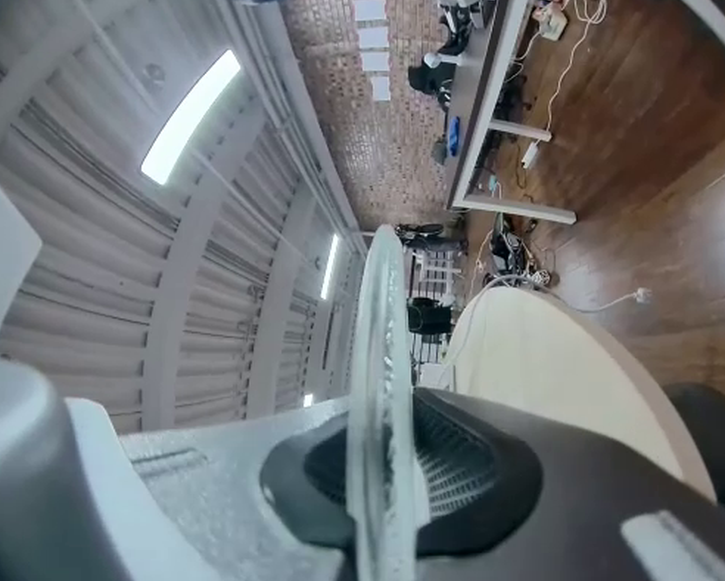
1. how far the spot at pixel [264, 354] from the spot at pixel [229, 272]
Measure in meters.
Just about 1.160 m.
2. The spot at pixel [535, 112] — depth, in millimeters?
Roughly 1041 mm from the viewpoint.
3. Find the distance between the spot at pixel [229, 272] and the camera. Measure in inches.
Roughly 94.0 in from the viewpoint.
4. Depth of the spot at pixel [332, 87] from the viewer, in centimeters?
Around 197.6 cm.
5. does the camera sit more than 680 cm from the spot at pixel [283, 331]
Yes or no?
No
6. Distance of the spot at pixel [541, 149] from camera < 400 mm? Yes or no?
No
